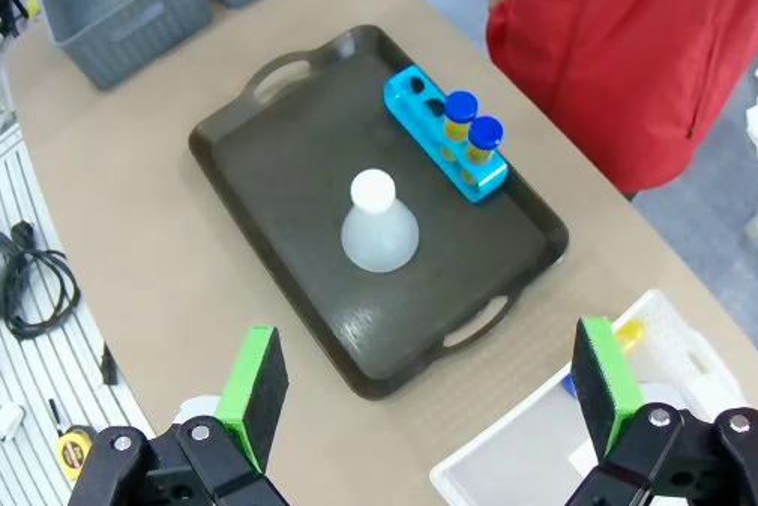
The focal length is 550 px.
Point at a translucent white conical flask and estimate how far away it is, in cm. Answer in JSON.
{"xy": [377, 227], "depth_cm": 51.2}
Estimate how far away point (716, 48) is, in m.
0.51
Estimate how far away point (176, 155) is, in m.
0.64
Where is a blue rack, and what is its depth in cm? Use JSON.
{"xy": [436, 123], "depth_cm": 59.6}
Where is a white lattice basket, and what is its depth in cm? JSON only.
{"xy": [541, 455], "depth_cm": 50.9}
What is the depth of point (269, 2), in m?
0.75
